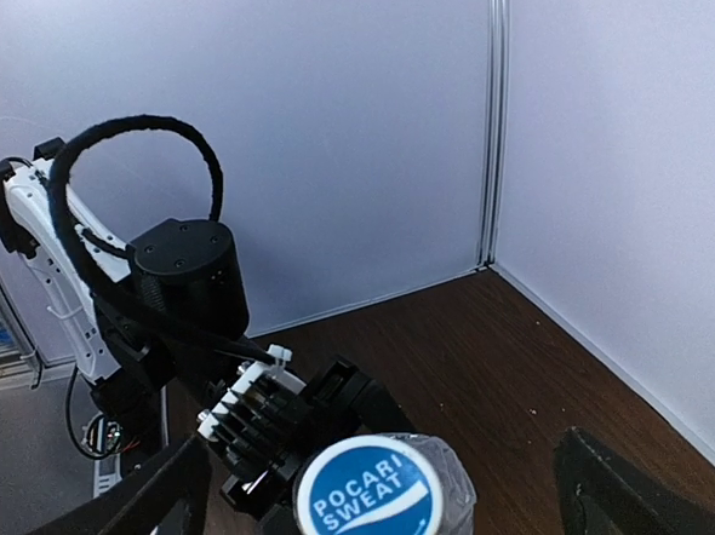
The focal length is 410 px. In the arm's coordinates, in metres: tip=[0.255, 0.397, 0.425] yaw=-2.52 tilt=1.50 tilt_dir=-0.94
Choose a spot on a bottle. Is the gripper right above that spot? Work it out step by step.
Bottle: pixel (379, 483)
Spot straight below the gripper: (383, 462)
Error right in the image: about 0.000 m
Error up in the image: about -0.014 m
Image right, in the arm's axes = (cos(yaw), sin(yaw)) = (cos(-2.52), sin(-2.52)) = (-0.813, -0.582)
Image up, in the arm's axes = (-sin(yaw), cos(yaw)) = (0.582, -0.813)
Move = error right * image right + error up * image up = 0.000 * (-0.813, -0.582) + (-0.014) * (0.582, -0.813) = (-0.008, 0.011) m
Goal = tip + move = (0.255, 0.397) + (-0.008, 0.011) = (0.247, 0.408) m
Length of the move = sqrt((-0.008)^2 + 0.011^2) = 0.014 m
Lined up (within 0.02 m)? 0.014 < 0.02, so yes
